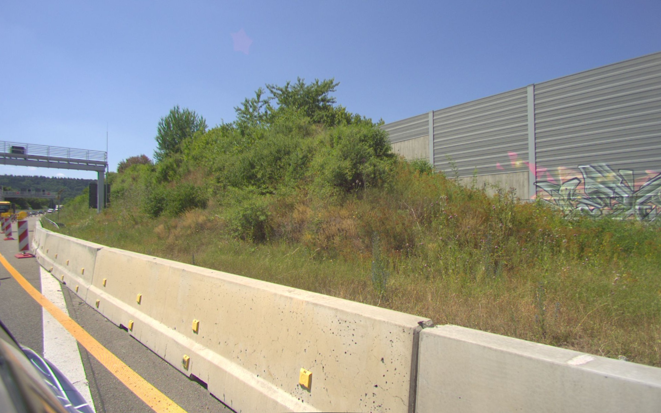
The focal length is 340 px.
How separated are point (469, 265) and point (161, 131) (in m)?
40.6

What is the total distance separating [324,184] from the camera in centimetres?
1157

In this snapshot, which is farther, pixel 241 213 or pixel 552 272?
pixel 241 213

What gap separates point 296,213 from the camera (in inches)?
426

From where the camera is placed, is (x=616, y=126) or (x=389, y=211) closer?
(x=389, y=211)

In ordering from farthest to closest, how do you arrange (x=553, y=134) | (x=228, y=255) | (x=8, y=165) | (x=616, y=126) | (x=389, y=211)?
1. (x=8, y=165)
2. (x=553, y=134)
3. (x=616, y=126)
4. (x=228, y=255)
5. (x=389, y=211)

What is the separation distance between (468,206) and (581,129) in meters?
5.78

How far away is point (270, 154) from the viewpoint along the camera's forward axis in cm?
1453

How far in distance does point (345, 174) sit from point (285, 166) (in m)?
3.65

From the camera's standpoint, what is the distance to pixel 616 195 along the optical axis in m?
10.3

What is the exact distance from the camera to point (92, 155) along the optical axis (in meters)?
33.7

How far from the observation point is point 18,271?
29.4 ft

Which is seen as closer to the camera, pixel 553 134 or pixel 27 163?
pixel 553 134

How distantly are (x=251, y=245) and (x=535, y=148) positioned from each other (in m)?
10.3

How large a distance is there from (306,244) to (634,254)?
6847mm

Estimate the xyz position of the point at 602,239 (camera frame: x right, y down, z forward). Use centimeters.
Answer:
(594, 71, 736)

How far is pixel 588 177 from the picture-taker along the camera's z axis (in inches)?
427

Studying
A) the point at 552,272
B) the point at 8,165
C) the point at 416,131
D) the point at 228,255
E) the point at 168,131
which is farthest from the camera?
the point at 168,131

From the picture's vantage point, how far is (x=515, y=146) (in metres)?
12.5

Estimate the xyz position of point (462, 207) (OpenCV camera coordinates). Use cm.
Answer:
(340, 5, 850)

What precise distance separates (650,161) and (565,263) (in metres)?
6.75

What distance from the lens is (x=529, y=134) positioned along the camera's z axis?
12178mm

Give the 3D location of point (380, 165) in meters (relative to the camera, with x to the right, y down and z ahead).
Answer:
(1.74, -1.24, 10.87)
